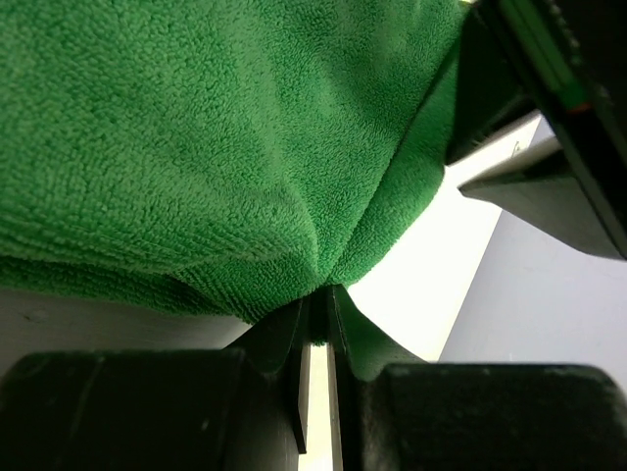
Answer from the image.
Please determine whether pixel x=458, y=218 is closer to the camera than pixel x=599, y=232.
no

Please determine whether pixel x=105, y=446 is closer to the camera than pixel x=395, y=190.
yes

Please determine whether pixel x=573, y=26 is closer to the camera than pixel x=199, y=37.
yes

What's the camera depth reading for pixel x=12, y=349? Measure in centimeters. A rough figure will do. Use a full sentence.
Pixel x=12, y=349 sits 8 centimeters from the camera.

How far would I have to move to get from pixel x=199, y=37 to pixel x=105, y=446 in a straight line? Measure in centimeters. A rough figure will do. Use a full sentence.
The 3D distance between pixel x=199, y=37 and pixel x=105, y=446 comes to 8 centimeters.

What distance separates pixel x=12, y=349 from pixel x=573, y=26? Measure in centimeters. A rough figure will do. Use a full sentence.
The Euclidean distance from pixel x=12, y=349 to pixel x=573, y=26 measures 12 centimeters.

From pixel x=395, y=190, how far is pixel x=599, y=232? Measure in centimeters. A rough figure will do. Use a full sentence.
In the real scene, pixel x=395, y=190 and pixel x=599, y=232 are separated by 8 centimeters, point to point.

